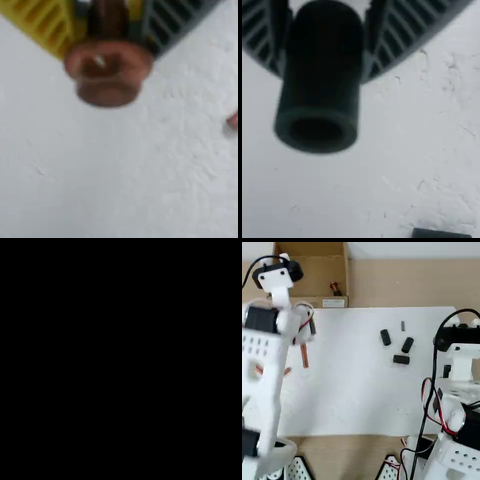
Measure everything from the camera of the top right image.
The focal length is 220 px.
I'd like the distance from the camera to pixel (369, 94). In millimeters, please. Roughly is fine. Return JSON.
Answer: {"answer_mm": 274}
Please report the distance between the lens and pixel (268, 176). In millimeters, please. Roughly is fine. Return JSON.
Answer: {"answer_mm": 273}
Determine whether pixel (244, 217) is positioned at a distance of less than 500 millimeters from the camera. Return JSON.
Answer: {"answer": true}
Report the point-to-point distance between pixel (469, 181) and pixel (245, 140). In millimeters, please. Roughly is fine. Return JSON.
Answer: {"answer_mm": 268}
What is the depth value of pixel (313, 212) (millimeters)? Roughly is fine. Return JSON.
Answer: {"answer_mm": 262}
